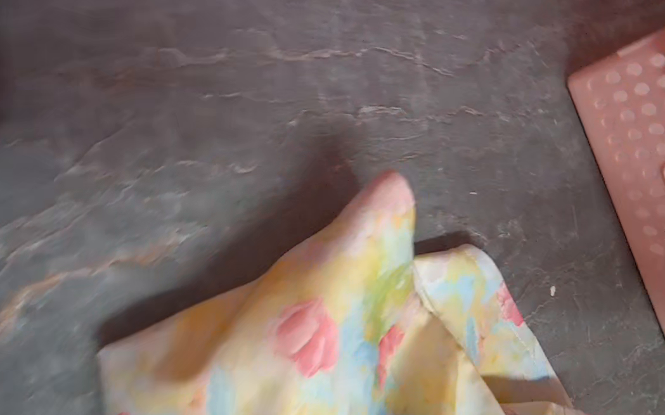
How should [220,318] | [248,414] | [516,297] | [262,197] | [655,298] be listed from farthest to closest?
1. [655,298]
2. [516,297]
3. [262,197]
4. [220,318]
5. [248,414]

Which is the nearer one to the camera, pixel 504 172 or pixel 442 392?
pixel 442 392

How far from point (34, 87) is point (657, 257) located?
0.455m

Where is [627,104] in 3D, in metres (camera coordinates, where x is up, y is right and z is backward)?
(0.074, 0.222, -0.347)

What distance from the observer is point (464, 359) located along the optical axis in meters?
0.267

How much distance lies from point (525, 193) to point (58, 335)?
12.71 inches

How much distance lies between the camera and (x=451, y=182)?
1.021ft

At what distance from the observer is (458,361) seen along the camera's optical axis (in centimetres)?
26.4

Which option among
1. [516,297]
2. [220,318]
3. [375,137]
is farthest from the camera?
[516,297]

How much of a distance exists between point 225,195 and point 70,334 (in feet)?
0.322

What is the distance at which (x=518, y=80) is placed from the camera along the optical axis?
14.07 inches

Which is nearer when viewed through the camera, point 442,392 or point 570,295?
point 442,392

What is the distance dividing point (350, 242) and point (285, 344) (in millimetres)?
54

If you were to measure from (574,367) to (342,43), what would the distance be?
0.285 meters

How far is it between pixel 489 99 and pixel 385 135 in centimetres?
10.3

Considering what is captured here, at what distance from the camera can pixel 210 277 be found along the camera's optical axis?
0.732 feet

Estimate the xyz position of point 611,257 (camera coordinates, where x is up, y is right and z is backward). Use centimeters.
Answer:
(-3.9, 23.0, -38.2)

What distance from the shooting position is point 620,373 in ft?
1.207

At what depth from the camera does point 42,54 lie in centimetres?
19.7

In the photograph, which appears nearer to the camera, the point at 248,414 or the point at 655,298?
the point at 248,414

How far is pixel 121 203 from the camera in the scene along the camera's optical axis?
0.676 feet

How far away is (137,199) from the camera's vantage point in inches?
8.27

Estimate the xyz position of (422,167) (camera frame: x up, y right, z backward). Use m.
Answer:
(0.026, 0.060, -0.300)
